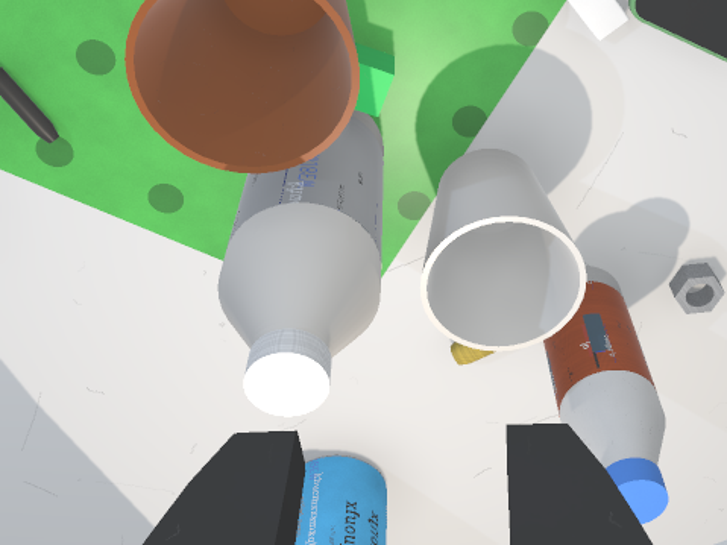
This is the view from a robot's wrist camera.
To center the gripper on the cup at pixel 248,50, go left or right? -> Left
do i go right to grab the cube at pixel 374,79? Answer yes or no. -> No
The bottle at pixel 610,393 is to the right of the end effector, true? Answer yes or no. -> Yes
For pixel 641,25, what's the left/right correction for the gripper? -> 9.4cm to the right
